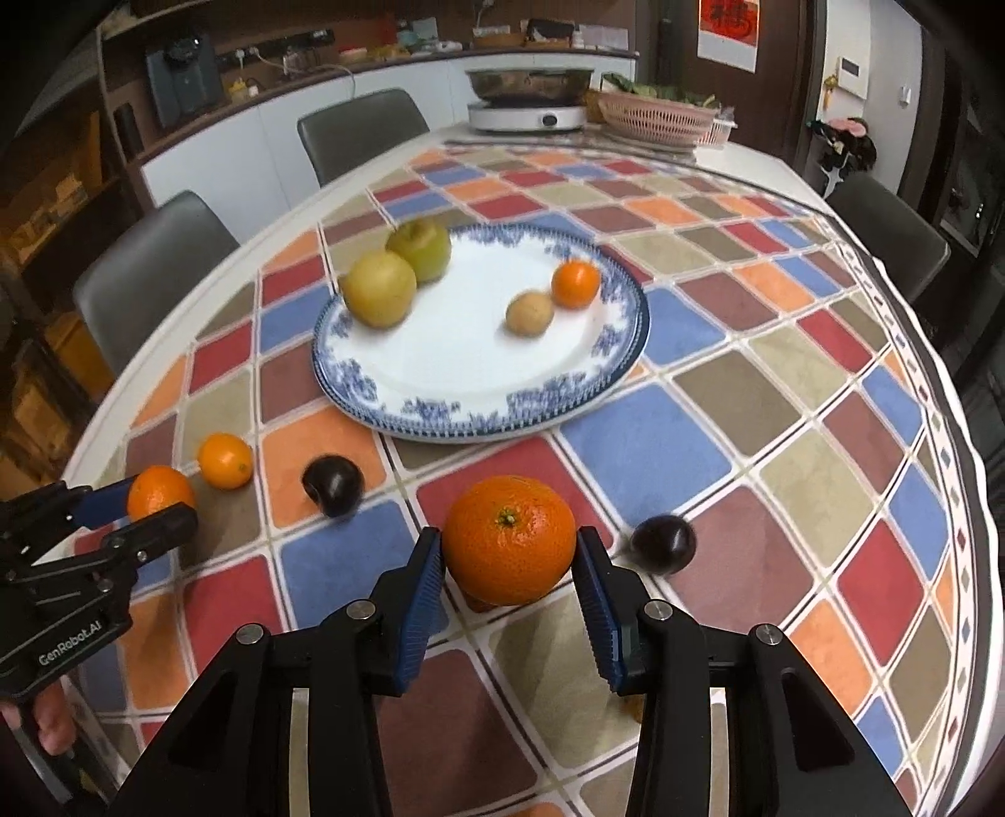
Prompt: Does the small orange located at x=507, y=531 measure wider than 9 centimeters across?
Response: nope

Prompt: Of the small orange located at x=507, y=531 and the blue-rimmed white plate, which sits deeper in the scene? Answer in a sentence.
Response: My answer is the blue-rimmed white plate.

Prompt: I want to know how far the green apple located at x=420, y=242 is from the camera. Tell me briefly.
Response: About 23.7 centimeters from the camera.

